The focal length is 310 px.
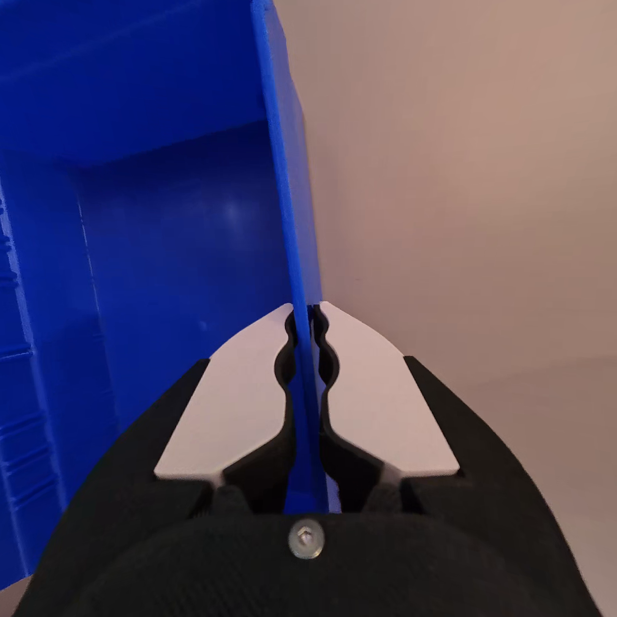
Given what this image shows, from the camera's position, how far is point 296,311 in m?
0.111

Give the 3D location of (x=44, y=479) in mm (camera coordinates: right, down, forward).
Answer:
(-174, 114, 197)

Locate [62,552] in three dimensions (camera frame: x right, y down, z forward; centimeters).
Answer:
(-4.2, 4.2, 5.0)

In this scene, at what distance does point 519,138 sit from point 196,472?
0.714ft

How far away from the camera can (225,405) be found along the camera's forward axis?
0.079m

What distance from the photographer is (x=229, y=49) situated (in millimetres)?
151

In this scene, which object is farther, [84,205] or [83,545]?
[84,205]

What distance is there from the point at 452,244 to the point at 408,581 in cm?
17.6

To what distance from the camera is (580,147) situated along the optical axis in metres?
0.166

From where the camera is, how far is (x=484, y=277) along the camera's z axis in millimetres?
181

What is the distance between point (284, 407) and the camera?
0.077 metres

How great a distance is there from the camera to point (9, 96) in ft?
0.549

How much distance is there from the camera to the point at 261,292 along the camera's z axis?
21.0 cm

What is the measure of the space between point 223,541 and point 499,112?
0.226 meters

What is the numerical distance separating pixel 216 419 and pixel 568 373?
7.82 inches

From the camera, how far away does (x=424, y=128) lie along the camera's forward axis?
0.184 m

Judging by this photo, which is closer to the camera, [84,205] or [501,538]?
[501,538]

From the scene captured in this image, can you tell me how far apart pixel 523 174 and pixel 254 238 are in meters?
0.161

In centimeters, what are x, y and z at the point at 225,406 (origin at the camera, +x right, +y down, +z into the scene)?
(-2.2, 2.6, 7.8)

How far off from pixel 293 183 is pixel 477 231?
0.121 meters
